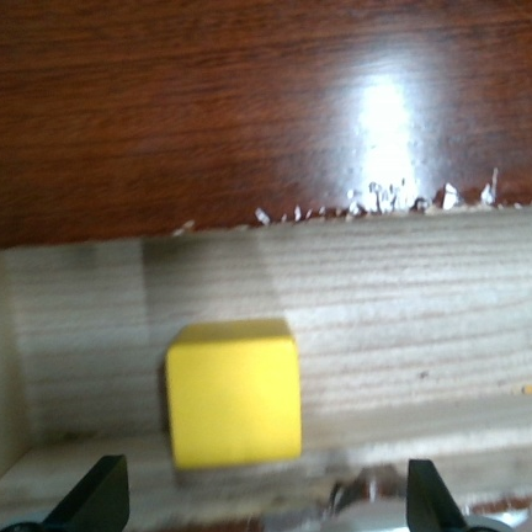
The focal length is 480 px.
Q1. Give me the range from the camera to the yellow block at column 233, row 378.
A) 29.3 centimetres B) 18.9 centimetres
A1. B)

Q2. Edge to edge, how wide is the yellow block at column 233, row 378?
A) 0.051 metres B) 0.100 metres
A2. A)

